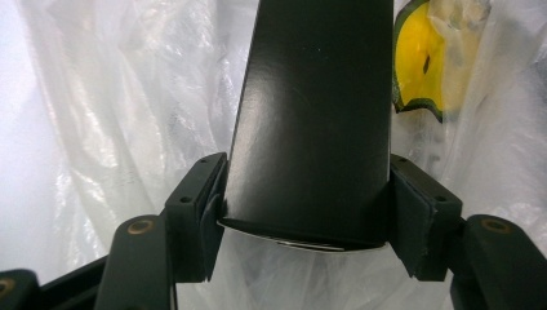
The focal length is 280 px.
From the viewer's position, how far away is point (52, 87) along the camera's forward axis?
0.148 m

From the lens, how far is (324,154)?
0.082m

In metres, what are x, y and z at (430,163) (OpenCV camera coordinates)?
(0.082, 0.004, 0.146)

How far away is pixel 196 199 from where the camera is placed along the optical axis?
71 millimetres

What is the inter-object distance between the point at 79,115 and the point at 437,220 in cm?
16.5

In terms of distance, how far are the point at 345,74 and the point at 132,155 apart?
0.109 meters

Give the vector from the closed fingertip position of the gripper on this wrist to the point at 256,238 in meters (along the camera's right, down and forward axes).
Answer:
(-0.018, 0.032, 0.019)

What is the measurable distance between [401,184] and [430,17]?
4.73 inches

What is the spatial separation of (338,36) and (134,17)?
12.8cm

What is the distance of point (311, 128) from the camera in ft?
0.276

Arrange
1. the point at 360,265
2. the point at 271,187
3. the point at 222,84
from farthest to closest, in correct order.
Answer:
the point at 222,84 > the point at 360,265 > the point at 271,187

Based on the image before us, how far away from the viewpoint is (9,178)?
13.5 centimetres

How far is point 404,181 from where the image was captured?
7.8cm

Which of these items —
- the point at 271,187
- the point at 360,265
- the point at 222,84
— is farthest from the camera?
the point at 222,84

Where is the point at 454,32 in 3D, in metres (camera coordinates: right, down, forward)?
(0.106, -0.072, 0.163)

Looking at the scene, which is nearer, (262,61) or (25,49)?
(262,61)

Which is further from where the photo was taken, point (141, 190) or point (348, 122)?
point (141, 190)

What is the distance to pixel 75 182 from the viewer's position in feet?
0.445

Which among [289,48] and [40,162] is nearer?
[289,48]

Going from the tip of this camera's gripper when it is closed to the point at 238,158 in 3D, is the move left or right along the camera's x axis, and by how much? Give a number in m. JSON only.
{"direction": "left", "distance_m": 0.020}

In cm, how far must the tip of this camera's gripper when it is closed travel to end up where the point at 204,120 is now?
6.1

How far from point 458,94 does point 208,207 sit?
15.3cm

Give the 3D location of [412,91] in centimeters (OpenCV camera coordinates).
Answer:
(7.1, -3.3, 14.4)

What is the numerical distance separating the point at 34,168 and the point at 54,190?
16 millimetres

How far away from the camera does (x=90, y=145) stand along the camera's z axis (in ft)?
0.462

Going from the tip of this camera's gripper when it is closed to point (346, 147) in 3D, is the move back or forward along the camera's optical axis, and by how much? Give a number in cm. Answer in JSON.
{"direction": "back", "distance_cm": 3.1}

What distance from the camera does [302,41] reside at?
0.093m
